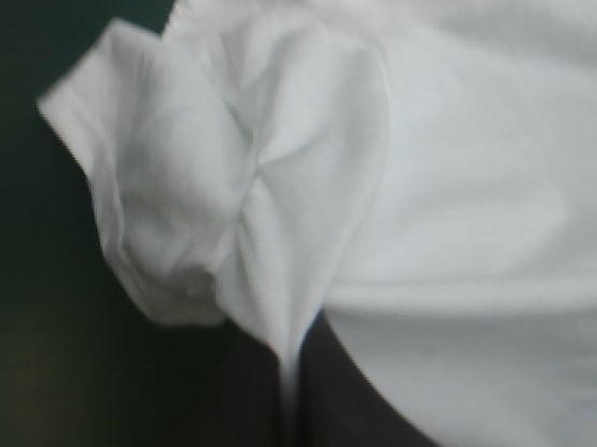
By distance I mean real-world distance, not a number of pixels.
As the crow flies, pixel (396, 427) to pixel (16, 140) is 278 millimeters.
How much farther pixel (41, 93) is than pixel (279, 379) from the camera: 191 millimeters.
The estimated distance from pixel (279, 379) to pixel (314, 363) is 7 millimeters.
The Euclidean distance from pixel (46, 437) to pixel (41, 93) measures 186 millimeters.
The camera depth at pixel (16, 140) is 284 millimeters.
Looking through the camera, pixel (396, 427) is about 74 millimeters away.
The nearer to the camera, of pixel (29, 403) and pixel (314, 363), is pixel (314, 363).
